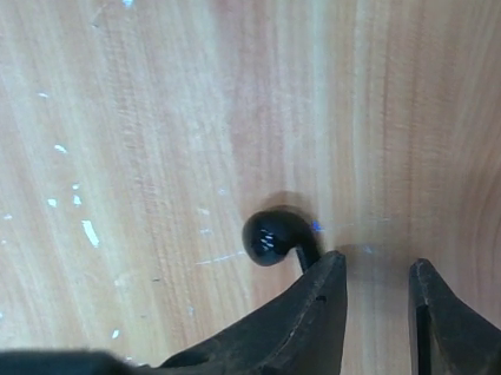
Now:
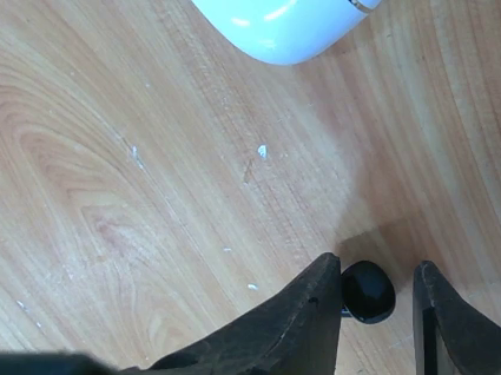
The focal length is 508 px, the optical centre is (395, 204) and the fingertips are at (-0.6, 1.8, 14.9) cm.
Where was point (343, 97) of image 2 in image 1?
out of view
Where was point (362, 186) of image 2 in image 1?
[228, 80]
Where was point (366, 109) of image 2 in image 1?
[261, 0]
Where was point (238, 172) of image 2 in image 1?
[89, 11]
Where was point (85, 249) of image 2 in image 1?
out of view
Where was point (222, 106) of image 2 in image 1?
out of view
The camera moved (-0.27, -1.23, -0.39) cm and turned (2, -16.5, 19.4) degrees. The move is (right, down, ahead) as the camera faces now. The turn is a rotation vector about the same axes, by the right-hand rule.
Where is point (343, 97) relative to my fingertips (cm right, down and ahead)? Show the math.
Same point in image 1: out of view, so can't triangulate
Depth: about 13.1 cm
Right of the camera = (x - centre x) * depth / focal length = (343 - 395) * 13.1 / 508 = -1.3 cm
Down from the camera = (y - centre y) * depth / focal length = (97 - 204) * 13.1 / 508 = -2.8 cm
Offset = (right, down, depth) - fingertips = (-1.3, -2.8, 13.1) - (-0.6, 1.8, 14.9) = (-0.7, -4.6, -1.8) cm
Between the fingers? no
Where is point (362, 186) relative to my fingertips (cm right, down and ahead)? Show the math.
Same point in image 1: (228, 80)
Lens distortion: small
Without the rotation = (228, 80) rotated by (-2, 16.5, -19.4) degrees = (352, 140)
Parallax in y = 140 - 186 = -46 px
Pixels from centre = 140 - 204 = -64 px
Depth = (focal length * move down - pixels from centre * move ahead) / parallax = (508 * (-1.23) - (-64) * (-0.39)) / (-46) = (-624.84 - 24.96) / (-46) = -649.8 / (-46) = 14.1 cm
Right of the camera = (x - centre x) * depth / focal length = (362 - 395) * 14.1 / 508 = -0.9 cm
Down from the camera = (y - centre y) * depth / focal length = (186 - 204) * 14.1 / 508 = -0.5 cm
Offset = (right, down, depth) - fingertips = (-0.9, -0.5, 14.1) - (-0.6, 1.8, 14.9) = (-0.3, -2.3, -0.8) cm
Between the fingers? no
